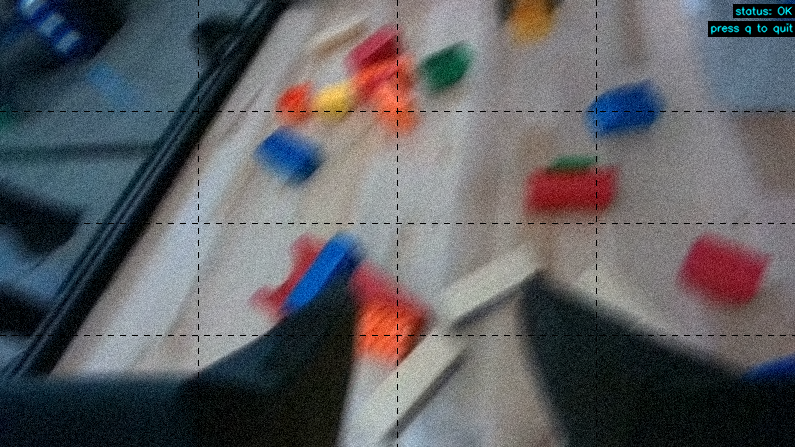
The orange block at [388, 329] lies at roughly 276mm from the camera.
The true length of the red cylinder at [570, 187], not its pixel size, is 60mm.
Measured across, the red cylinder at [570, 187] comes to 29mm.
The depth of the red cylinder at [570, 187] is 301mm.
